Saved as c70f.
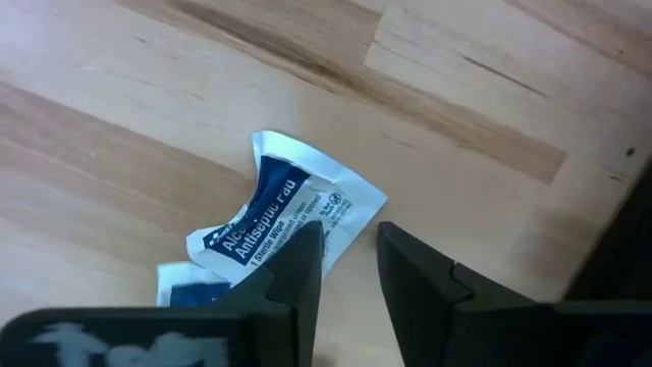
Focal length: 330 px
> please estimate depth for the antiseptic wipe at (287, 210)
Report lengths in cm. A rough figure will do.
10cm.
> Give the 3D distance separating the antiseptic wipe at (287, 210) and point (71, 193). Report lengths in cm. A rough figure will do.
6cm.
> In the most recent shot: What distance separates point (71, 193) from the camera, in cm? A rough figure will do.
10cm.
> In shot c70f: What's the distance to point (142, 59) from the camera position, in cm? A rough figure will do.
9cm.
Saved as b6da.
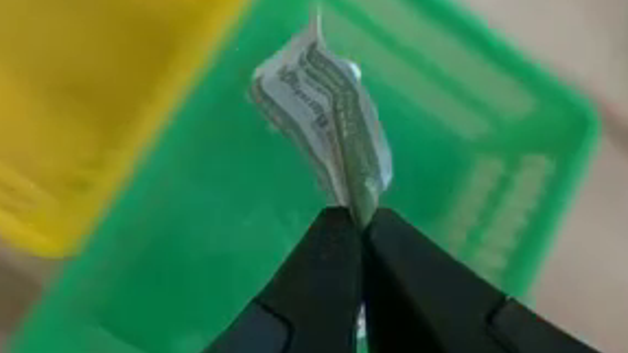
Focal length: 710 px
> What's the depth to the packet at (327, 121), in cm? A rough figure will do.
11cm.
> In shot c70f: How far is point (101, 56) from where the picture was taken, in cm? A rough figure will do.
9cm.
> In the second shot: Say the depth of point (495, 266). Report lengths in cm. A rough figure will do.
23cm.
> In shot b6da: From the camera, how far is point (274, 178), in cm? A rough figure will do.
25cm.
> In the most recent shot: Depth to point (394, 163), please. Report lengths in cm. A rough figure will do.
26cm.
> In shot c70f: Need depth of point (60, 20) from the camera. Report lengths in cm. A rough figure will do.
9cm.
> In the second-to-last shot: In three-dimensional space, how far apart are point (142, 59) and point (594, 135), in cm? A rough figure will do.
13cm.
